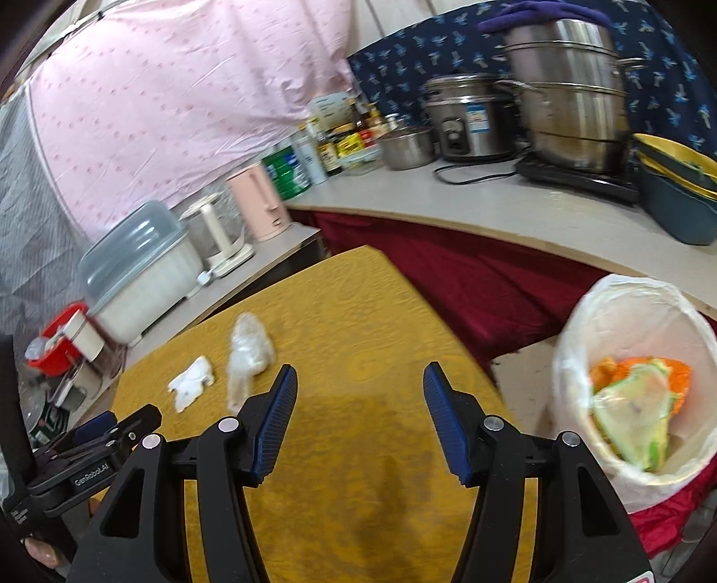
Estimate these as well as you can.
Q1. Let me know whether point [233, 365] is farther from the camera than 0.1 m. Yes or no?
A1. Yes

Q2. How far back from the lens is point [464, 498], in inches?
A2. That's 6.4 in.

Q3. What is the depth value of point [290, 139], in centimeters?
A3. 97.6 cm.

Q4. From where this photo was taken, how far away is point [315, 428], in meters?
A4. About 0.259 m from the camera.

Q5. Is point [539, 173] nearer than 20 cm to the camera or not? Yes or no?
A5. No

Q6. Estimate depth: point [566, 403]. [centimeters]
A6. The depth is 17.8 cm.

